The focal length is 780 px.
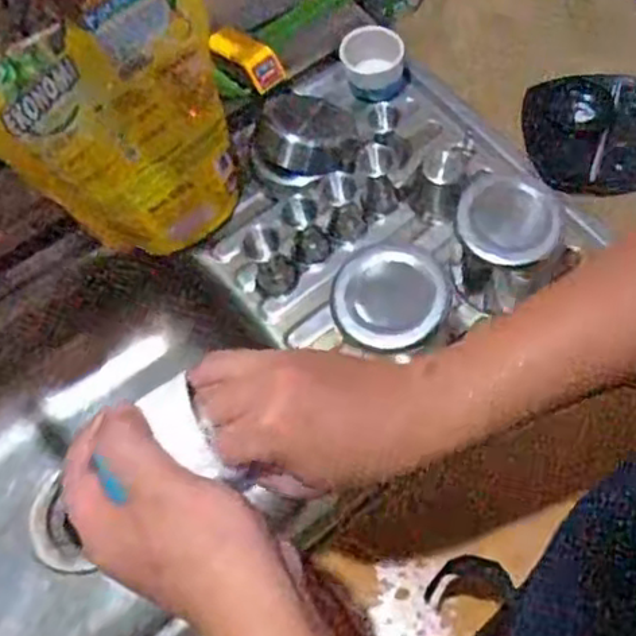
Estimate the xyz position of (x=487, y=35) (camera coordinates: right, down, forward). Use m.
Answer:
(0.204, -0.344, 0.891)

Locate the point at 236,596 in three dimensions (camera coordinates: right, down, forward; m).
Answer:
(-0.032, 0.121, 0.389)

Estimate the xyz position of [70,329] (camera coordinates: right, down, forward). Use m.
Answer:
(-0.237, 0.004, 0.848)

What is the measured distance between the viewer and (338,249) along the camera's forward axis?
76.9cm

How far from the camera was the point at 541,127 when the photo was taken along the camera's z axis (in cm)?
76.5

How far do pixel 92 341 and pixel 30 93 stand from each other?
29.6 centimetres

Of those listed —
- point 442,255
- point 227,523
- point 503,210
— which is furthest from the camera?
point 442,255

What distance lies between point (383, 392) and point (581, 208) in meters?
0.402

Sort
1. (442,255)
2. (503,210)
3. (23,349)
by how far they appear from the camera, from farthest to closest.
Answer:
1. (23,349)
2. (442,255)
3. (503,210)

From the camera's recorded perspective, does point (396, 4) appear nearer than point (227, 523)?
No

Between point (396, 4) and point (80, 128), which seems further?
point (396, 4)

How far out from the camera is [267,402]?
0.419 meters

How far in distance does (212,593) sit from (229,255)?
437mm

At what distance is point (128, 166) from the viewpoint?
0.701 m

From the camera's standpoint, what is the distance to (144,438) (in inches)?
16.53

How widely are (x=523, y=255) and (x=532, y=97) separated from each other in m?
0.247

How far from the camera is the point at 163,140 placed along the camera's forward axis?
70.9 cm

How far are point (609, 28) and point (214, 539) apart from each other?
2.455ft

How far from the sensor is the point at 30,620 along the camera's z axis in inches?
30.58

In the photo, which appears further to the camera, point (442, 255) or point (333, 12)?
point (333, 12)

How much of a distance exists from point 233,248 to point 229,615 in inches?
17.68

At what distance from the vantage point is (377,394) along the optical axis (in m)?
0.433

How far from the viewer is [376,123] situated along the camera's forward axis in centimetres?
74.5
